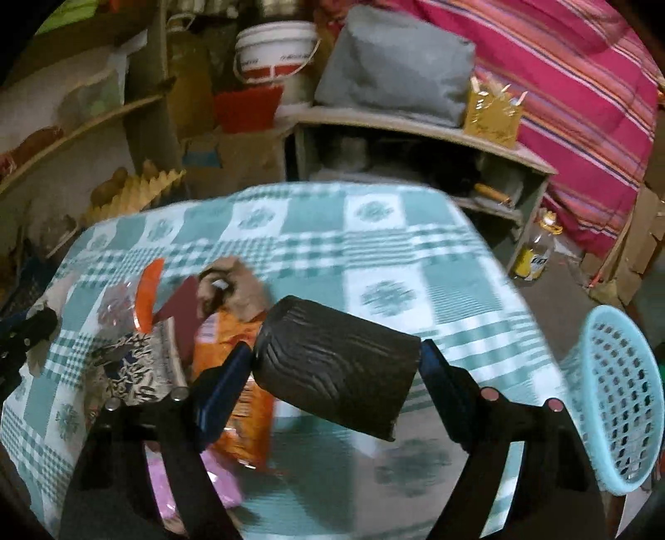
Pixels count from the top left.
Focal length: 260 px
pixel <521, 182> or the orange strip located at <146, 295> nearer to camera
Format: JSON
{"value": "orange strip located at <146, 295>"}
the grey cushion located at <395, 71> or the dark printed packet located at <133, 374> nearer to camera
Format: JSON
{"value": "dark printed packet"}
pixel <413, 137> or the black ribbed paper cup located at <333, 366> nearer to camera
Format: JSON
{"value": "black ribbed paper cup located at <333, 366>"}
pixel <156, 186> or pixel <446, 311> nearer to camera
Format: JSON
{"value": "pixel <446, 311>"}
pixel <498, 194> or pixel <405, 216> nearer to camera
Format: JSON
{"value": "pixel <405, 216>"}
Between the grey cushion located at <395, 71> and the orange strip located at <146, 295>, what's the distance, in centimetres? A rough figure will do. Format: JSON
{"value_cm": 76}
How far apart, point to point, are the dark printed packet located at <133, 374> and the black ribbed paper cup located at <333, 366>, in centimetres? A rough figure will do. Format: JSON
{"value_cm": 17}
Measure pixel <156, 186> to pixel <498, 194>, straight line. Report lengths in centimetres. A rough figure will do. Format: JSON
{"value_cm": 92}
